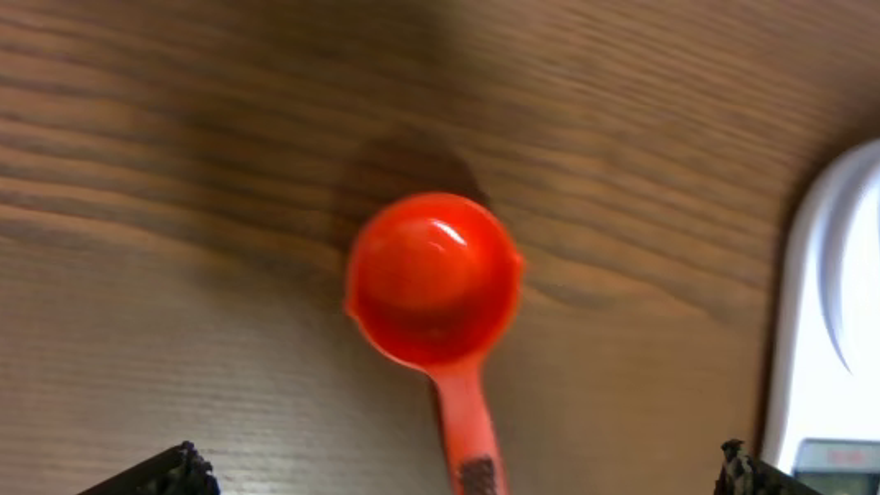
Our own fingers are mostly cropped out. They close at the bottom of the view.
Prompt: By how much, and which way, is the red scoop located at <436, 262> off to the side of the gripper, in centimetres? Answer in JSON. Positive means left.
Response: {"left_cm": 1.2}

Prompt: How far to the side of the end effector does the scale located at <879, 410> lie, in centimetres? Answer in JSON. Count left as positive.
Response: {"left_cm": -21.3}

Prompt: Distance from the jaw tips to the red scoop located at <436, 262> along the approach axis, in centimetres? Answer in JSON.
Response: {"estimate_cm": 13.0}

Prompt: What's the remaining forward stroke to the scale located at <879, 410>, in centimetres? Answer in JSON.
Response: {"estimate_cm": 14.9}

